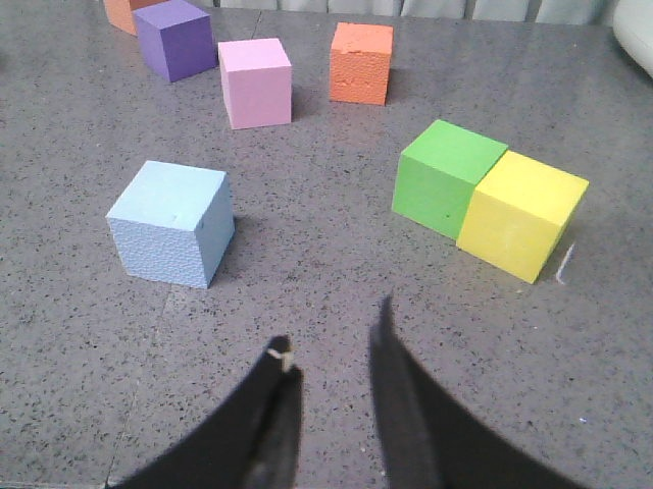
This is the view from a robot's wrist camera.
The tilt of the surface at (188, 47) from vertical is 0 deg.
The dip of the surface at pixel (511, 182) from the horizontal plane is 0 deg.
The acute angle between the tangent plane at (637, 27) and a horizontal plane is 90 deg.
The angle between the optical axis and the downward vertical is 44 deg.
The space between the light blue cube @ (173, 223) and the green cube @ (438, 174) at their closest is 128 mm.
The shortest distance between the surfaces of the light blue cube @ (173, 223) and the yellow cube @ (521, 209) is 171 mm.
